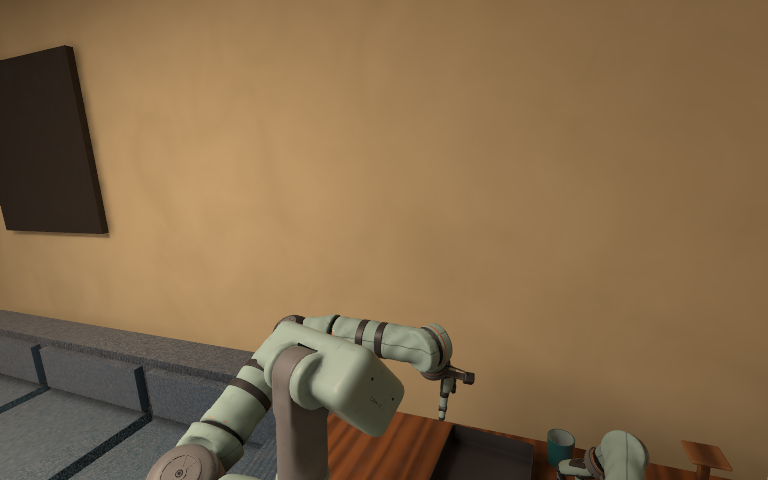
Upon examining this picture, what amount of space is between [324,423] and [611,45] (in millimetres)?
1176

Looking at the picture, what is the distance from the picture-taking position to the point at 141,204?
1.82m

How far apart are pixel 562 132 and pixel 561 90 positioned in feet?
0.39

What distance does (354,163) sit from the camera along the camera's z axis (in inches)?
54.54

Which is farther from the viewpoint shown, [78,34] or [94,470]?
[78,34]

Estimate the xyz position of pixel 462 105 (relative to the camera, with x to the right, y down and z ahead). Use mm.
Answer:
(249, -426, 1213)

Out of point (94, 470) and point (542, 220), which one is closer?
point (542, 220)

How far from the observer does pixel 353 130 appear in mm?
1361

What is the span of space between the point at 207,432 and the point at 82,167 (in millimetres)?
1840

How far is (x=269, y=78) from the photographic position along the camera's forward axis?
4.715 feet

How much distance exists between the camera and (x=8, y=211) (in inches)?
84.69

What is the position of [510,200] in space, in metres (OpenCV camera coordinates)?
(0.403, -0.126, 1.220)

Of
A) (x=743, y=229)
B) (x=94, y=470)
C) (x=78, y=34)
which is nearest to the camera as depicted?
(x=743, y=229)

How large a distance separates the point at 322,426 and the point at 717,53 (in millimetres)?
1260

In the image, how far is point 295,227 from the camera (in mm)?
1534

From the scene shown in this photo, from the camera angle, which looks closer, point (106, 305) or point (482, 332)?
point (482, 332)

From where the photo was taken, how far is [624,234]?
1.13 m

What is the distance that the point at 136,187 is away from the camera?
180.7 centimetres

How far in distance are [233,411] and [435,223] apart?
2.875 feet

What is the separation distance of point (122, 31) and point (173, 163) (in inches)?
23.23

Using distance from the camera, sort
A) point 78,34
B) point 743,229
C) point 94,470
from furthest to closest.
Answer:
point 78,34, point 94,470, point 743,229

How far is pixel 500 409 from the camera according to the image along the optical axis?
1.38 meters

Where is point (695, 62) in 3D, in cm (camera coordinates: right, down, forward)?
(80.4, -45.8, 98.8)
